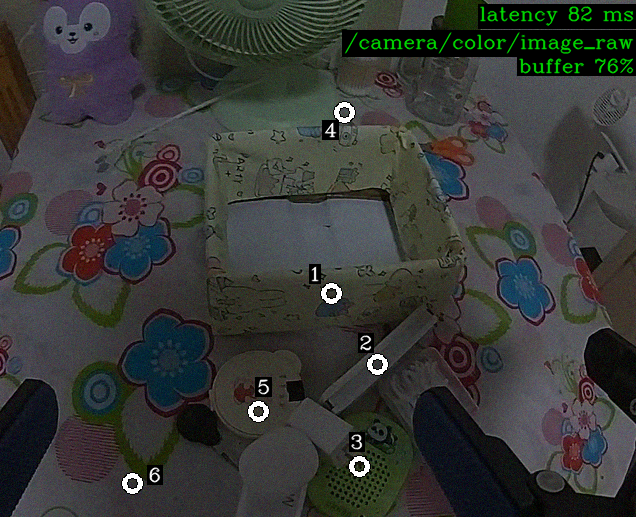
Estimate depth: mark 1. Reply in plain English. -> It's roughly 316 mm from the lens.
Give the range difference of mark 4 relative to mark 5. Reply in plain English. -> Depth difference is 235 mm.
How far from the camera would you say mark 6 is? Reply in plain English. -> Approximately 280 mm.
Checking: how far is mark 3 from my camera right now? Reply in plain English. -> The depth is 312 mm.
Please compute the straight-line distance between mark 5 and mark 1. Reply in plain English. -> roughly 109 mm
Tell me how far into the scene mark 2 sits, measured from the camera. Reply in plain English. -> That's 326 mm.
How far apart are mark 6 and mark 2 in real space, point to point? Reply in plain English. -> Approximately 212 mm.
